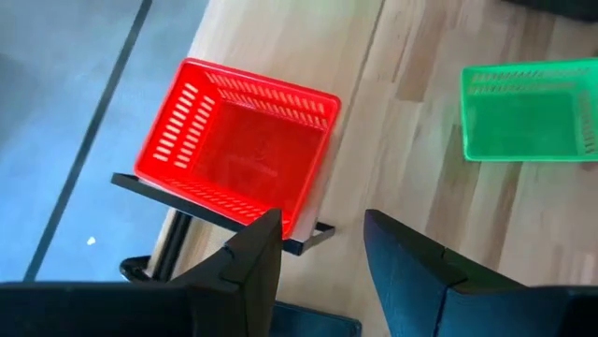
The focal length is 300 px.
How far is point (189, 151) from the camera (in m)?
0.301
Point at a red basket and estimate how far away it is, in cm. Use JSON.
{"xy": [234, 151], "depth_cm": 30.1}
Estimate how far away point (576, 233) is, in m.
0.343
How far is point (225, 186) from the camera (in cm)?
29.7
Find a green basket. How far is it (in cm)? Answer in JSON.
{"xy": [528, 112], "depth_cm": 37.9}
